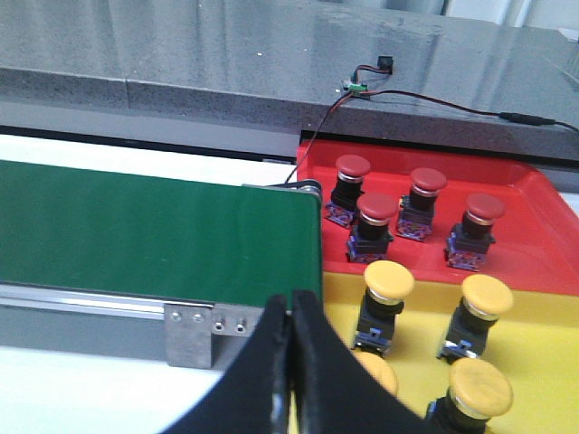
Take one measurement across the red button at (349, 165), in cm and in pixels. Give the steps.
Physical size ≈ 3.6 cm
Endpoints: (336, 165), (370, 165)
Size in the image = 370 − 336 = 34 px
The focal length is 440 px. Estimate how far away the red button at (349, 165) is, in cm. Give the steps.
Distance = focal length × physical size / size in the image = 440 × 3.6 / 34 = 46.6 cm
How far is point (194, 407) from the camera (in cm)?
6.8
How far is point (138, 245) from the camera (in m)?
0.348
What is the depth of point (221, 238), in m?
0.365
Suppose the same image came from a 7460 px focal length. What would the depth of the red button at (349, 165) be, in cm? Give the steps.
Distance = focal length × physical size / size in the image = 7460 × 3.6 / 34 = 789.9 cm
